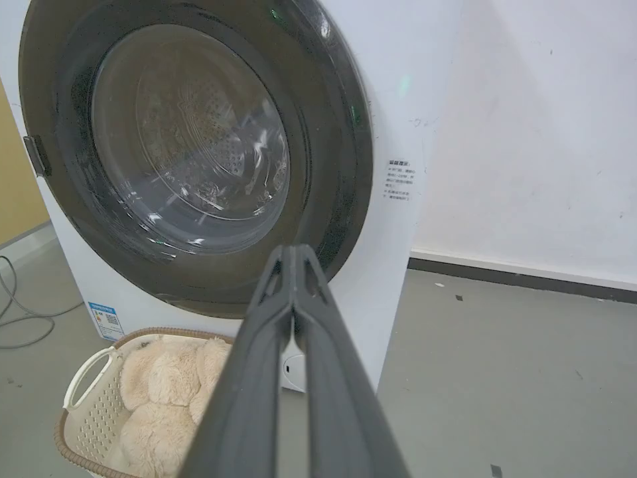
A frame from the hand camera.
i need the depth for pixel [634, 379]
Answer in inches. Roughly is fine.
29 in

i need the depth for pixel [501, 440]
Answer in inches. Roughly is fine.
24 in

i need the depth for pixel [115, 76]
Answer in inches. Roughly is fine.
16 in

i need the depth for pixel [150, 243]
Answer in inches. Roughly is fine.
19 in

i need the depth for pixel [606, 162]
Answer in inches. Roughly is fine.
30 in

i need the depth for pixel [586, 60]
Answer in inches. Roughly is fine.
27 in

